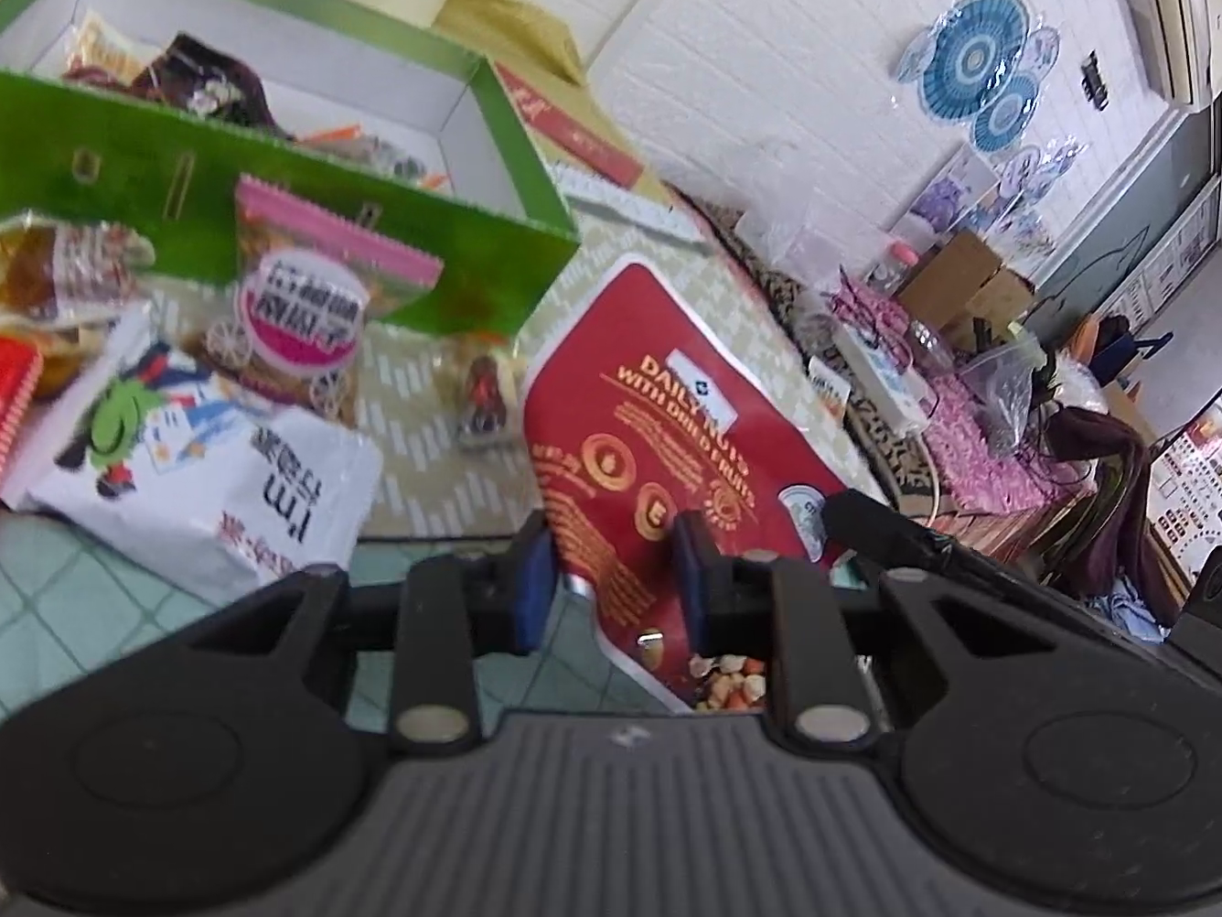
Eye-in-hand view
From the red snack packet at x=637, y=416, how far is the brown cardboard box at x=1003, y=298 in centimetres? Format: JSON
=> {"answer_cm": 159.3}
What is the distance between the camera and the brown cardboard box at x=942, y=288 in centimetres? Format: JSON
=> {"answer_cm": 148.9}
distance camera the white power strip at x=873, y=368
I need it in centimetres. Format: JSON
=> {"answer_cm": 91.1}
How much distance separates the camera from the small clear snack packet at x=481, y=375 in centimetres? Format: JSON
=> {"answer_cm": 25.8}
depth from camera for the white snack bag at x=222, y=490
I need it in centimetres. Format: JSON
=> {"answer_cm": 15.3}
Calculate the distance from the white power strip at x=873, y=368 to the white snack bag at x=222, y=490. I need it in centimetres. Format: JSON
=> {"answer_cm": 87.6}
